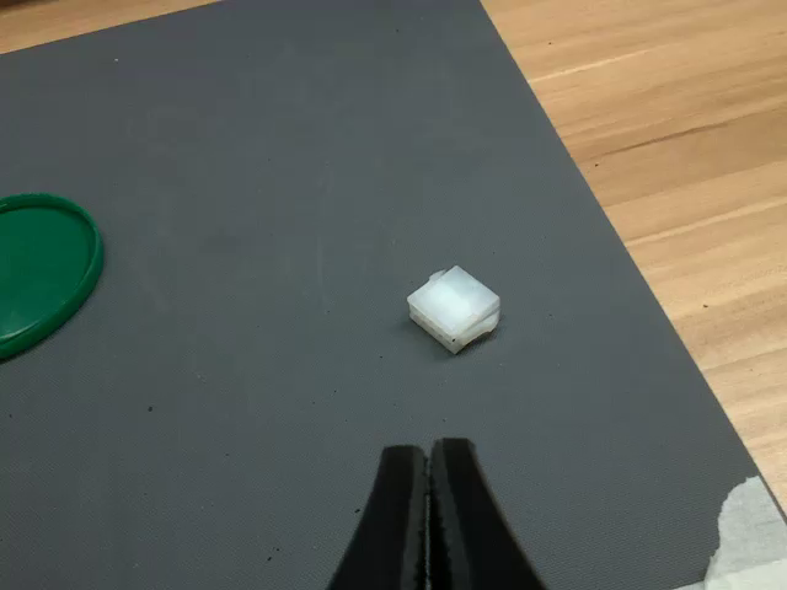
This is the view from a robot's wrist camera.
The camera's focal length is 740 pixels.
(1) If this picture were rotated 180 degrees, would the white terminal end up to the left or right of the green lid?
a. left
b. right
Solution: a
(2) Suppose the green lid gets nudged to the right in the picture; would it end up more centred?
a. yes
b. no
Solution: a
